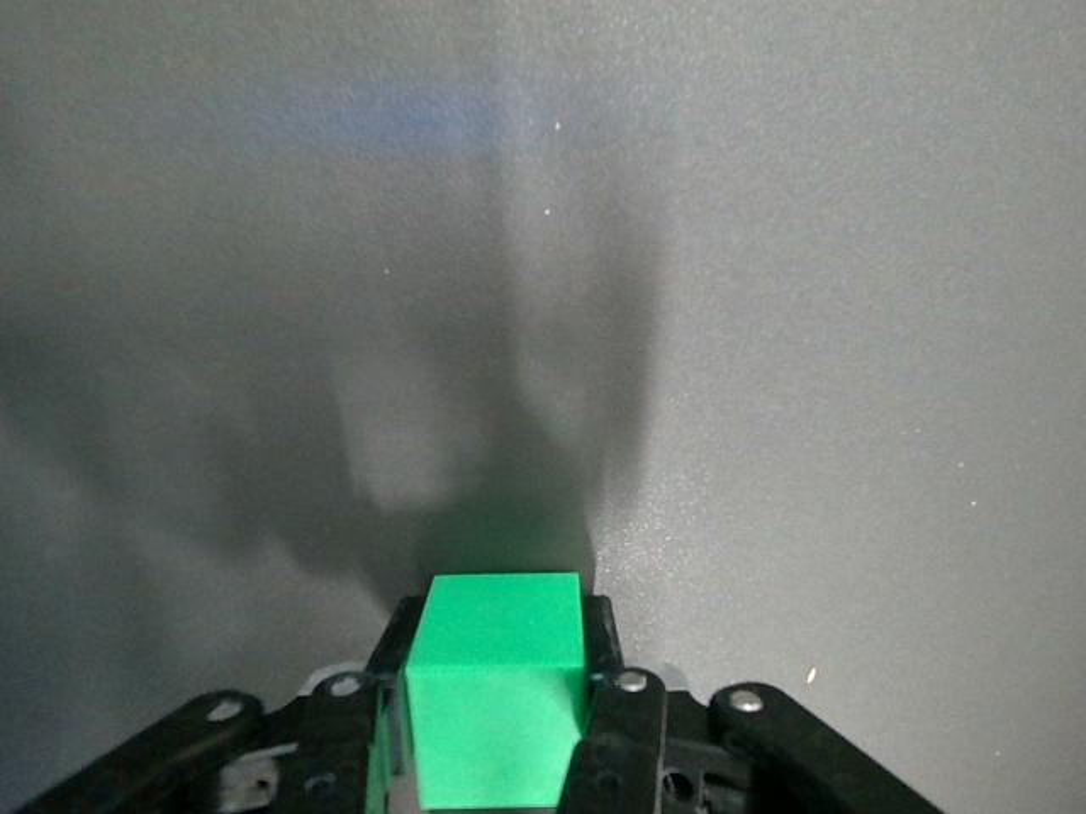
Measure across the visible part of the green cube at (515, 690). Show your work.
True size ≈ 3.3 cm
Edges: (408, 693), (586, 689)
Size in pixels = √((586 − 408)² + (693 − 689)²) = 178 px
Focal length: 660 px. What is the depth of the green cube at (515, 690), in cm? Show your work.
Distance = focal length × true size ÷ size in pixels = 660 × 3.3 ÷ 178 = 12.2 cm
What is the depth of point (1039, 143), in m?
0.14
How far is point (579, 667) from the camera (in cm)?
12.2
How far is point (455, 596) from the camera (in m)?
0.15
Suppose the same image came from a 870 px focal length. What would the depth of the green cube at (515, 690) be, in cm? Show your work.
Distance = focal length × true size ÷ size in pixels = 870 × 3.3 ÷ 178 = 16.1 cm
